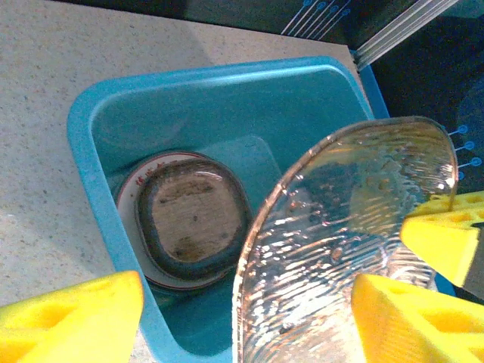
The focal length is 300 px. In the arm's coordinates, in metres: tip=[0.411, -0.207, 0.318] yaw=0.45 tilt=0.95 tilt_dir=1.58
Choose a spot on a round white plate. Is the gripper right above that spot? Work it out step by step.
Round white plate: pixel (126, 198)
Going straight down, the gripper lands at: (113, 288)
Error right in the image ≈ -0.006 m, after correcting for the viewing angle (in raw pixels, the point is right of the landing spot)
Error up in the image ≈ 0.096 m
Image right, in the arm's axes = (cos(yaw), sin(yaw)) = (cos(0.45), sin(0.45)) = (0.900, 0.435)
Image up, in the arm's axes = (-sin(yaw), cos(yaw)) = (-0.435, 0.900)
Move = error right · image right + error up · image up = -0.006 · (0.900, 0.435) + 0.096 · (-0.435, 0.900) = (-0.047, 0.084) m
Goal = tip + move = (0.411, -0.207) + (-0.047, 0.084) = (0.364, -0.123) m
Length of the move = √((-0.047)² + 0.084²) = 0.096 m
Lined up (within 0.02 m)? 0.096 ≥ 0.02, so no
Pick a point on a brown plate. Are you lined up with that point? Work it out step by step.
Brown plate: pixel (193, 219)
Going straight down, the gripper lands at: (113, 288)
Error right in the image ≈ 0.078 m
Error up in the image ≈ 0.082 m
Image right, in the arm's axes = (cos(yaw), sin(yaw)) = (cos(0.45), sin(0.45)) = (0.900, 0.435)
Image up, in the arm's axes = (-sin(yaw), cos(yaw)) = (-0.435, 0.900)
Move = error right · image right + error up · image up = 0.078 · (0.900, 0.435) + 0.082 · (-0.435, 0.900) = (0.035, 0.108) m
Goal = tip + move = (0.411, -0.207) + (0.035, 0.108) = (0.446, -0.099) m
Length of the move = √(0.035² + 0.108²) = 0.114 m
Lined up (within 0.02 m)? 0.114 ≥ 0.02, so no
